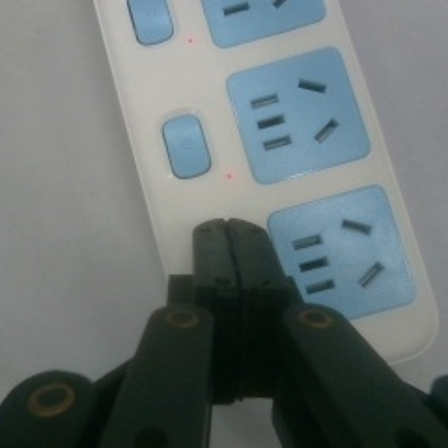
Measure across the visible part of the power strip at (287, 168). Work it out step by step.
Actual span ≈ 6.7 cm
Endpoints: (149, 208), (382, 142)
Apparent span = √((382 − 149)² + (208 − 142)²) = 242 px
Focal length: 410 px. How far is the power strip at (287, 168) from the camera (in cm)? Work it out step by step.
Distance from the camera = focal length × actual span / apparent span = 410 × 6.7 / 242 = 11.4 cm
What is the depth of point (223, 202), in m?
0.113
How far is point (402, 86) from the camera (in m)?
0.142
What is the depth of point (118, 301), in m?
0.143
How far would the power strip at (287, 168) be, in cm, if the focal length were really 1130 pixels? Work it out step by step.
Distance from the camera = focal length × actual span / apparent span = 1130 × 6.7 / 242 = 31.3 cm
